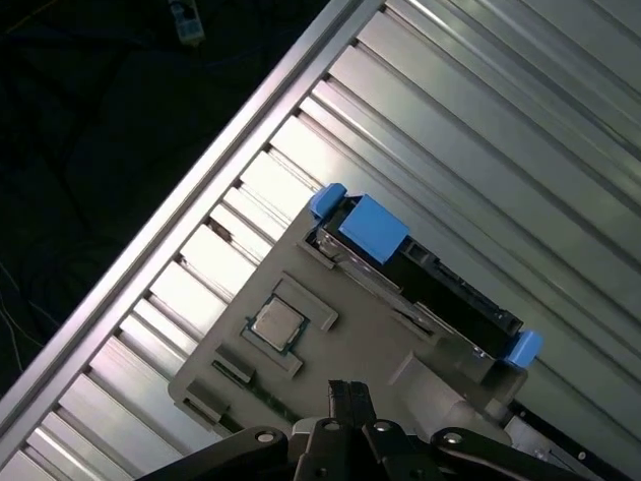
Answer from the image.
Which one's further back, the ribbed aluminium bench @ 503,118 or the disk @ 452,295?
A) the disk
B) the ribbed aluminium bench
B
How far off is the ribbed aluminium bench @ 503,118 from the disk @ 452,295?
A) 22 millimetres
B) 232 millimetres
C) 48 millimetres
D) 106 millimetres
B
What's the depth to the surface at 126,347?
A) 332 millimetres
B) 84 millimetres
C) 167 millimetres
A
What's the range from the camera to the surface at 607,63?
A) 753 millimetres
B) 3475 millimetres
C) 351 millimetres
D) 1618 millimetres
C
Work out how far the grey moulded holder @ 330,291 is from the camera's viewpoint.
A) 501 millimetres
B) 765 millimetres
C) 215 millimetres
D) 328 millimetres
D
